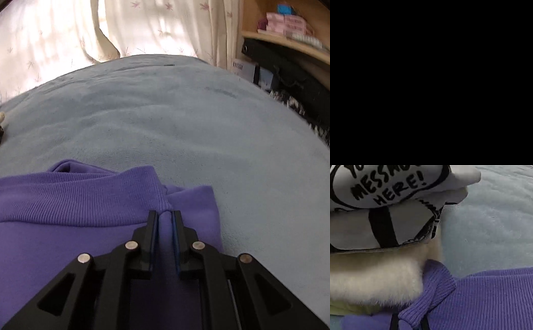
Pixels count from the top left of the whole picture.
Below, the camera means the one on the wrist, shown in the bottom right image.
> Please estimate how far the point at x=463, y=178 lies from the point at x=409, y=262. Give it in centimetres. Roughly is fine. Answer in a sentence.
A string stretched from the point at x=463, y=178 to the point at x=409, y=262 would measure 5 centimetres.
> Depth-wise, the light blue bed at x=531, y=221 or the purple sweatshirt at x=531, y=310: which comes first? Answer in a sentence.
Out of the light blue bed at x=531, y=221 and the purple sweatshirt at x=531, y=310, closest to the camera is the purple sweatshirt.
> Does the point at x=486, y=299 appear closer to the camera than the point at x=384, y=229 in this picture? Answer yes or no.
no
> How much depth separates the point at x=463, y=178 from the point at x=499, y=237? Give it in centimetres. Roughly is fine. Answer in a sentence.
From the camera, the point at x=499, y=237 is more distant than the point at x=463, y=178 by 15 centimetres.
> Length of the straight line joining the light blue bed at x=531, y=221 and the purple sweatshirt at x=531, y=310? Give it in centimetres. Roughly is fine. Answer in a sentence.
The segment joining the light blue bed at x=531, y=221 and the purple sweatshirt at x=531, y=310 has a length of 21 centimetres.
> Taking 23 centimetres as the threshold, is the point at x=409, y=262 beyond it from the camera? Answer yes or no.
no
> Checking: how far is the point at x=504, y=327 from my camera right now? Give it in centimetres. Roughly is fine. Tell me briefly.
The depth of the point at x=504, y=327 is 10 centimetres.
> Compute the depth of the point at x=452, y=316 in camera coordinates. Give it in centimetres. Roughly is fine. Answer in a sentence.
From the lens, the point at x=452, y=316 is about 11 centimetres away.
